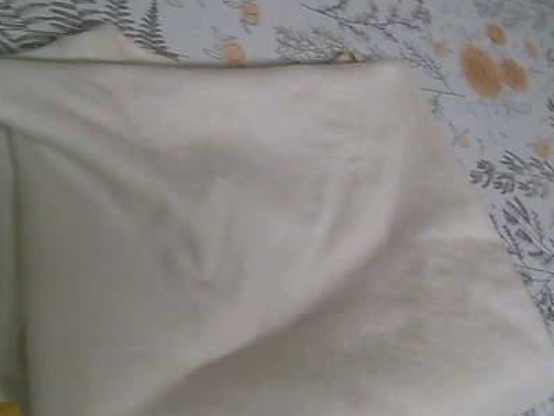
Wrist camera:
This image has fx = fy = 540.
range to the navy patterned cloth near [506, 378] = navy patterned cloth not found
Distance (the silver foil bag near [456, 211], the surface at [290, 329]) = no silver foil bag in this image
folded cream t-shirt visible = yes
